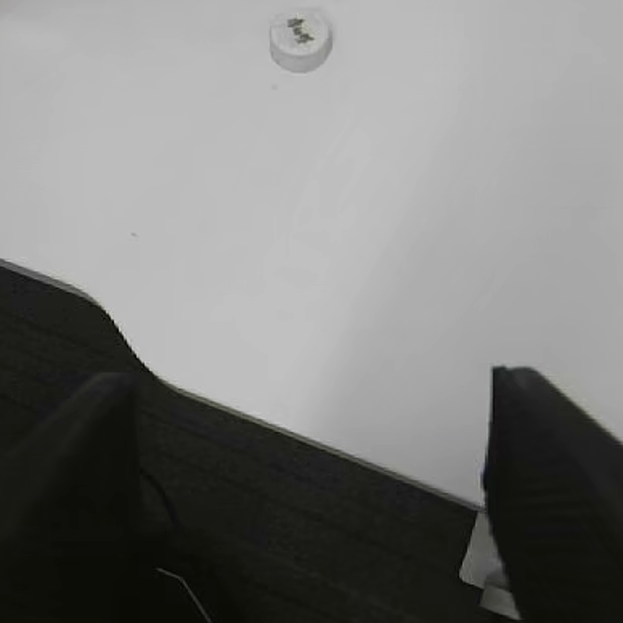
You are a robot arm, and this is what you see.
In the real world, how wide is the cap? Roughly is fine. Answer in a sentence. The width across the cap works out to 30 millimetres.
